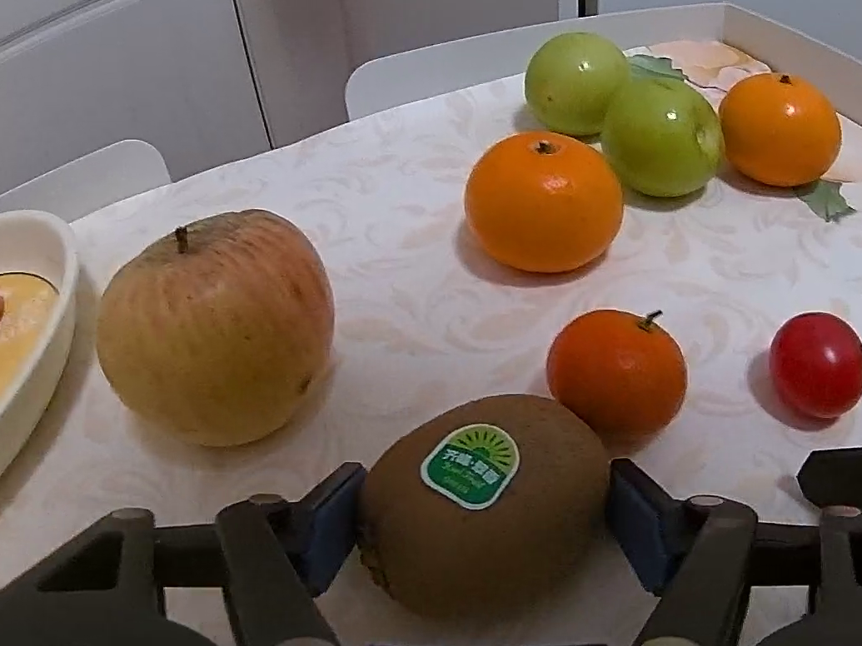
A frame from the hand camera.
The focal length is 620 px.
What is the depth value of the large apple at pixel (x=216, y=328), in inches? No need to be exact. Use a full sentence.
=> Looking through the camera, the large apple at pixel (x=216, y=328) is about 6 in away.
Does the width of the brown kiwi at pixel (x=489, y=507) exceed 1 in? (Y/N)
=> Y
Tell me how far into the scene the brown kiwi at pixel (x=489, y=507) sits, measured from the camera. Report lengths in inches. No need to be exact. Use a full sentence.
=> The depth of the brown kiwi at pixel (x=489, y=507) is 5 in.
